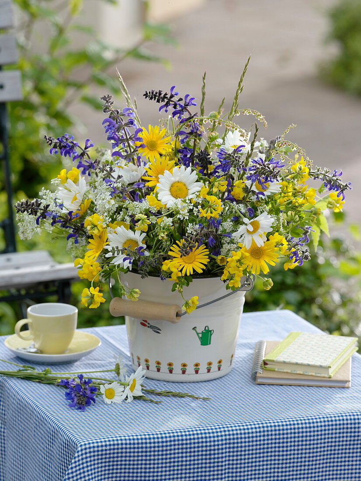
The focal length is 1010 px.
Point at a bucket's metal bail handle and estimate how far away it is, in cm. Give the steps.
Pixel: (242, 287)
Endpoints: (111, 298), (251, 288)
Size in the image = sqrt((251 - 111)^2 + (298 - 288)^2) = 140 px
Physical size ≈ 20.9 cm
Distance from the camera = focal length * physical size / size in the image = 1010 * 20.9 / 140 = 150.8 cm
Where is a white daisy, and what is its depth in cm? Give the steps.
Pixel: (177, 186)
Endpoints: (158, 195), (196, 176)
Size in the image = sqrt((196 - 158)^2 + (195 - 176)^2) = 42 px
Physical size ≈ 5.9 cm
Distance from the camera = focal length * physical size / size in the image = 1010 * 5.9 / 42 = 141.9 cm
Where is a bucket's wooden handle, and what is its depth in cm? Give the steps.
Pixel: (144, 309)
Endpoints: (109, 306), (179, 313)
Size in the image = sqrt((179 - 109)^2 + (313 - 306)^2) = 70 px
Physical size ≈ 10.4 cm
Distance from the camera = focal length * physical size / size in the image = 1010 * 10.4 / 70 = 150.1 cm
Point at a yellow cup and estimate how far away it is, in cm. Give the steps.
Pixel: (50, 326)
Endpoints: (15, 332), (76, 322)
Size in the image = sqrt((76 - 15)^2 + (332 - 322)^2) = 62 px
Physical size ≈ 9.8 cm
Distance from the camera = focal length * physical size / size in the image = 1010 * 9.8 / 62 = 159.6 cm
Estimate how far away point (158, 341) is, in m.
1.53
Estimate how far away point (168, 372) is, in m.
1.54
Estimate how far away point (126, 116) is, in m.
1.50
